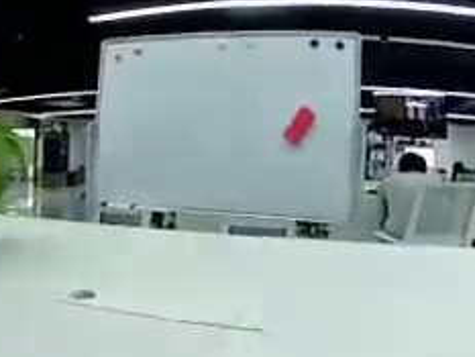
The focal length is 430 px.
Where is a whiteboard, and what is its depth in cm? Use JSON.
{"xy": [194, 107], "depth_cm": 141.7}
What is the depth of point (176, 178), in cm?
144.3
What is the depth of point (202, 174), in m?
1.420
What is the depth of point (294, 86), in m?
1.335
